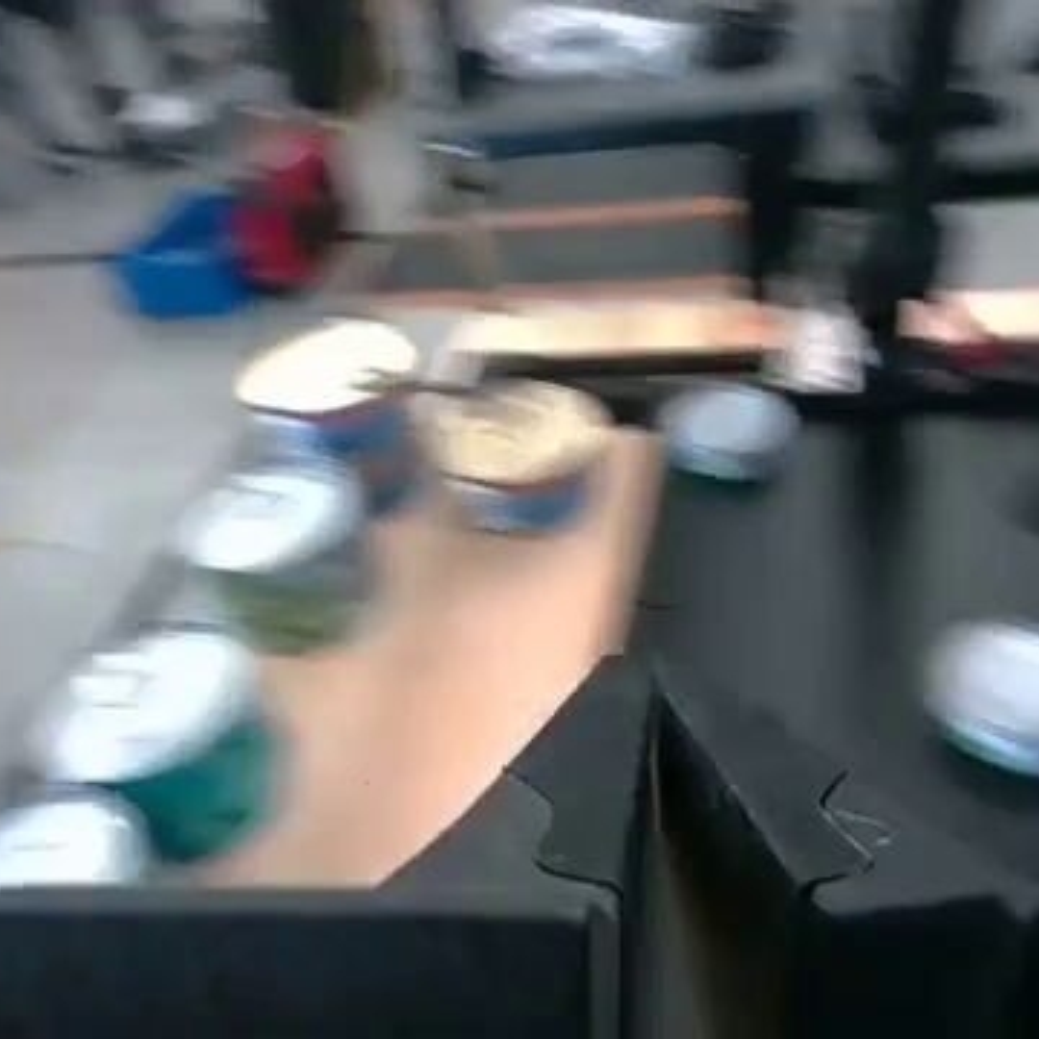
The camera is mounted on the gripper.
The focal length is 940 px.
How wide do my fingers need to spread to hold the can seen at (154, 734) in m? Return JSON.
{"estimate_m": 0.10}
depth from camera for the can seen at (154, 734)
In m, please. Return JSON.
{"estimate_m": 0.37}
